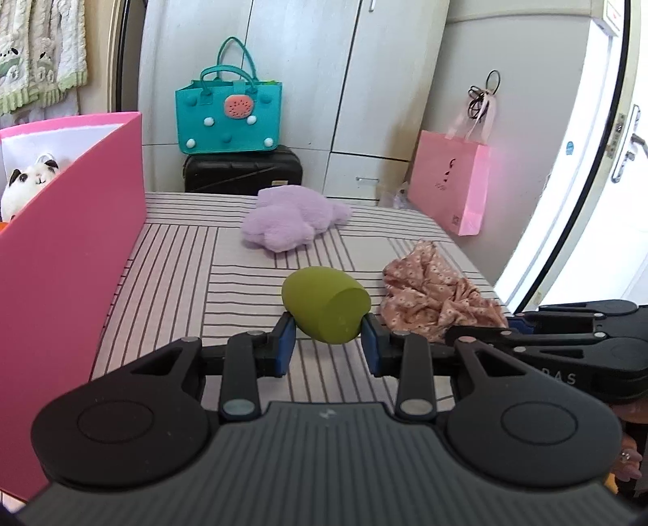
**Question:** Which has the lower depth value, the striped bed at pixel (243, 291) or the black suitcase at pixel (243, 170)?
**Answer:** the striped bed

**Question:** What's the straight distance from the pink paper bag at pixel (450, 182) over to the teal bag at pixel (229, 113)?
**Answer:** 65.6cm

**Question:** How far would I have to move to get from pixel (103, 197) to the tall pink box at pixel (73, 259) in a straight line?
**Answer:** 5.8cm

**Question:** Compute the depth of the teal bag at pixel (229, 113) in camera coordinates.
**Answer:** 72.5cm

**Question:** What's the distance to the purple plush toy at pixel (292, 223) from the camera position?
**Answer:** 26.7cm

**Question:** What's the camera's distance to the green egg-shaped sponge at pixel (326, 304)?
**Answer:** 13.4cm

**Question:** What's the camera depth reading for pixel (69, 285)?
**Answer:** 11.9cm

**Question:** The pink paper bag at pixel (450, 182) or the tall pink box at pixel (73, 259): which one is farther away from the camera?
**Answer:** the pink paper bag

